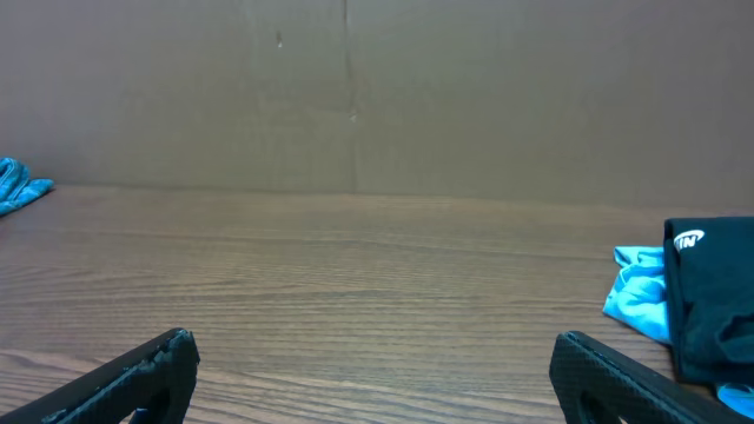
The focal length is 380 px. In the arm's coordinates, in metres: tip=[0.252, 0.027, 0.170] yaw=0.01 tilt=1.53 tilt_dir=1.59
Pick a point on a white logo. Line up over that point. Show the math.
White logo: at (687, 239)
Where the gripper would land: below the image
Offset right in the image: about 0.286 m
Offset up in the image: about 0.236 m
Image right, in the arm's axes = (cos(yaw), sin(yaw)) = (cos(0.01), sin(0.01)) = (1.000, 0.010)
Image up, in the arm's axes = (-sin(yaw), cos(yaw)) = (-0.010, 1.000)
Move = offset right * image right + offset up * image up = 0.286 * (1.000, 0.010) + 0.236 * (-0.010, 1.000) = (0.284, 0.239) m
Goal = tip + move = (0.252, 0.027) + (0.284, 0.239) = (0.536, 0.266) m
Distance to move = sqrt(0.284^2 + 0.239^2) = 0.371 m
Already lined up (within 0.02 m)? 0.371 >= 0.02, so no
